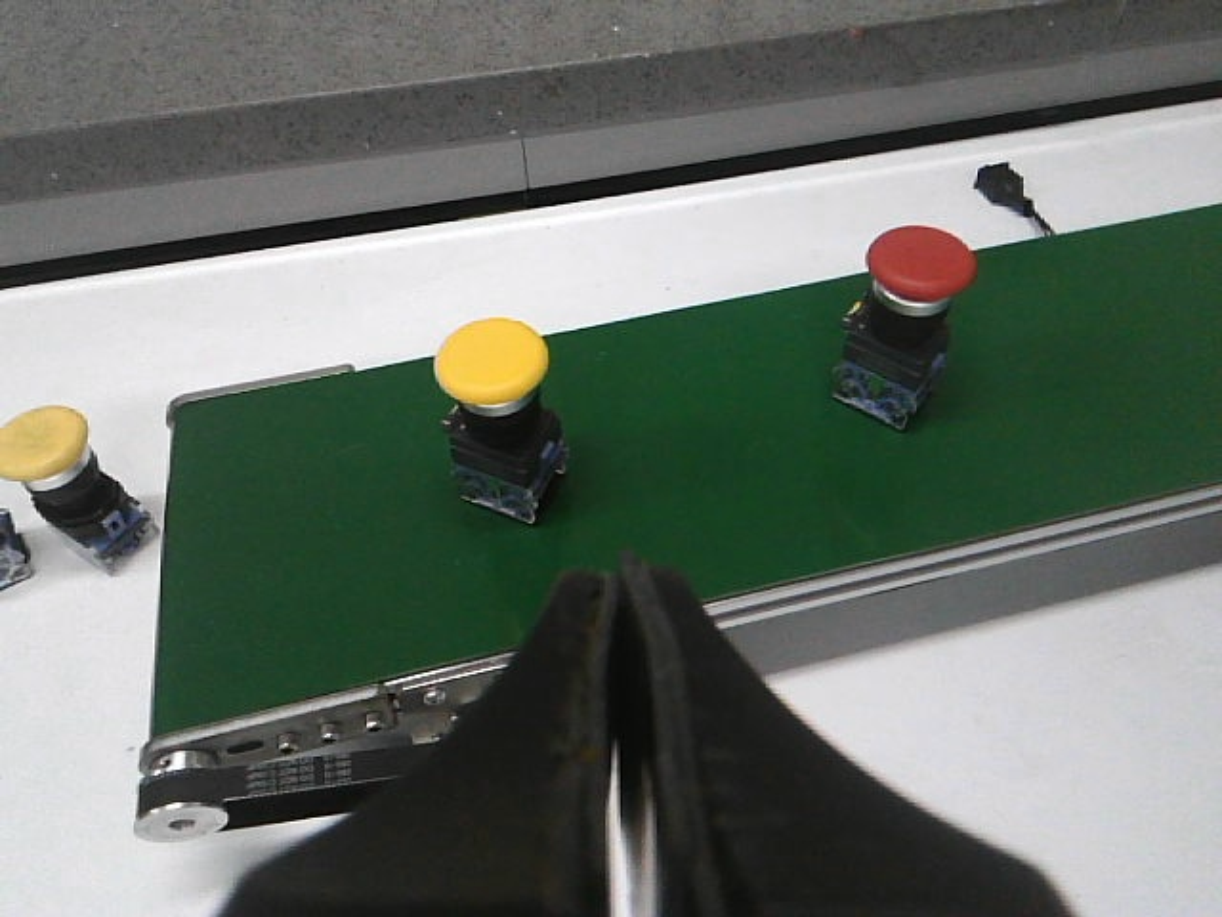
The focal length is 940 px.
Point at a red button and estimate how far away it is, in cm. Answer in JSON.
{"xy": [919, 262], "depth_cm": 33.7}
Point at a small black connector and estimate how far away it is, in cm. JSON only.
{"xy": [999, 182], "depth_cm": 58.5}
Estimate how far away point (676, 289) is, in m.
0.548
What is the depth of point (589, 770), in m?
0.071
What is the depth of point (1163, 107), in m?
0.656
